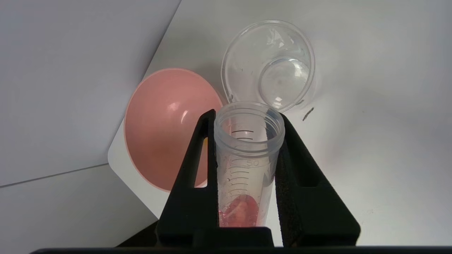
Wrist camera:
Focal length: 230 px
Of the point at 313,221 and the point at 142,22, the point at 142,22 is lower.
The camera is 30.0 centimetres above the table.
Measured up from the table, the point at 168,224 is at 24.8 centimetres.
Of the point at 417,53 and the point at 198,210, the point at 198,210 is higher.
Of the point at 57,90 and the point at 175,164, the point at 175,164 is lower.
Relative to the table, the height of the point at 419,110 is 0.0 centimetres.
